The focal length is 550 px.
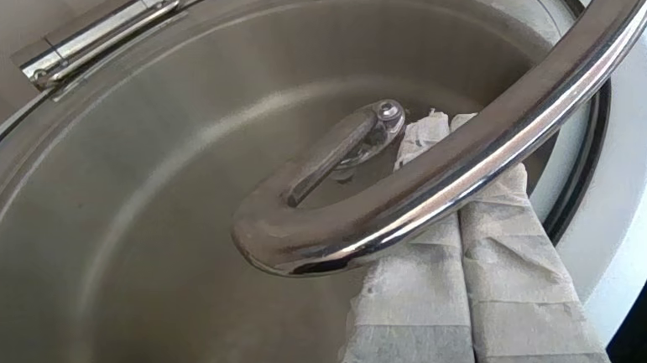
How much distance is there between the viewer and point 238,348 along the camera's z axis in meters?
0.332

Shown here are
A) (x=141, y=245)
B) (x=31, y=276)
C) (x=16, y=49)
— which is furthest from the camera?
(x=16, y=49)

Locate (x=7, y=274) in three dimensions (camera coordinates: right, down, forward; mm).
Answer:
(-156, 46, 298)

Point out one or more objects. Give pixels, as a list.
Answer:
- curved steel bar handle (470,141)

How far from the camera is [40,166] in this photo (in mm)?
327

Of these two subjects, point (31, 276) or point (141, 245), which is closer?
point (31, 276)

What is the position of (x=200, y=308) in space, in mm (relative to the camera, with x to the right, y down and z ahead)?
(-73, 78, 349)

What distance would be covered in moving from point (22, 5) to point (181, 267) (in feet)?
0.743

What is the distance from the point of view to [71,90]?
0.354 m

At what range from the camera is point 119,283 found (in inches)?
13.76

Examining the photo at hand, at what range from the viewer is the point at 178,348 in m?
0.335

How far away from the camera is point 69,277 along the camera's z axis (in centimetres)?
33.2

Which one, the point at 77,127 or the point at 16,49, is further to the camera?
the point at 16,49

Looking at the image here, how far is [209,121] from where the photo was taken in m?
0.390

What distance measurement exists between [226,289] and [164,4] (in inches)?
7.64

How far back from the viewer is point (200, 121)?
388 millimetres

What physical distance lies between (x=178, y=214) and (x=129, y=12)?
13.7cm

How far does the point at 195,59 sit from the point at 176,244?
12.1 centimetres
